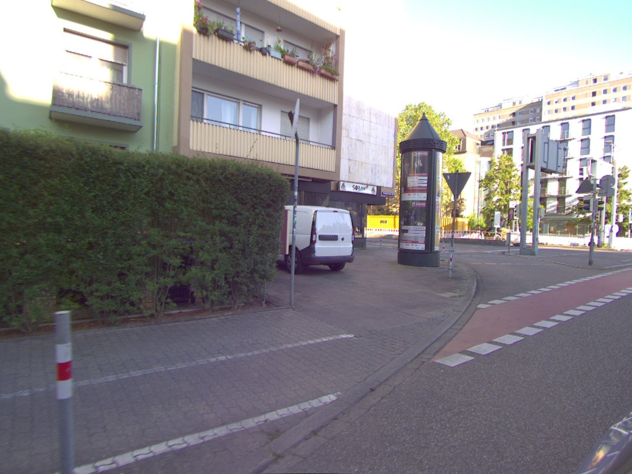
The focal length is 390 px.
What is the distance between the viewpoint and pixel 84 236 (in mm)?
5038

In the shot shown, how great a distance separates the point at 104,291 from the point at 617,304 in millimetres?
9448

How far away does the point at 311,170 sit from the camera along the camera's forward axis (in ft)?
51.2

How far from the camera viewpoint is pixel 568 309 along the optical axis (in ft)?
24.5

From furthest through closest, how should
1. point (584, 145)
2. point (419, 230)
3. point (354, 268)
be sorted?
1. point (584, 145)
2. point (419, 230)
3. point (354, 268)

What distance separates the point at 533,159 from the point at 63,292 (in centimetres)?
2490

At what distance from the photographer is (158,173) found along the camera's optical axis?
5.44 metres

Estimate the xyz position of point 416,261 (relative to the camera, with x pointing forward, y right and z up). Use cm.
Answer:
(1401, 358, -83)

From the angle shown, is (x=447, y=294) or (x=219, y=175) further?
(x=447, y=294)

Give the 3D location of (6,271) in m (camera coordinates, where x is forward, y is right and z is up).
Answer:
(4.74, -3.80, -0.41)

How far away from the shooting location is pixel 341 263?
1149cm

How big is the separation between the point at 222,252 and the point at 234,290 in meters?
1.45

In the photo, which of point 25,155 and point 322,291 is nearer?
point 25,155

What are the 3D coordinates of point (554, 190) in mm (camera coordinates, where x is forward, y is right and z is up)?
(61245, 36864, 6947)

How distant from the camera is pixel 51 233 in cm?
481

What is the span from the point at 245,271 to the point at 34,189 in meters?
3.10

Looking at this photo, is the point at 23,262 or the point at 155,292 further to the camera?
the point at 155,292

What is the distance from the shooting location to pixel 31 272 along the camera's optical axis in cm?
478

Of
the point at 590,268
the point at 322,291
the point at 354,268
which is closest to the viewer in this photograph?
the point at 322,291

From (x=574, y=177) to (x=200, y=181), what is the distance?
6740 cm

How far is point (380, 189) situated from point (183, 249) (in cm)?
1798

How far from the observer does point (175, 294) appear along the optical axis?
6.49 metres

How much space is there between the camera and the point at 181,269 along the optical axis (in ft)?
20.3
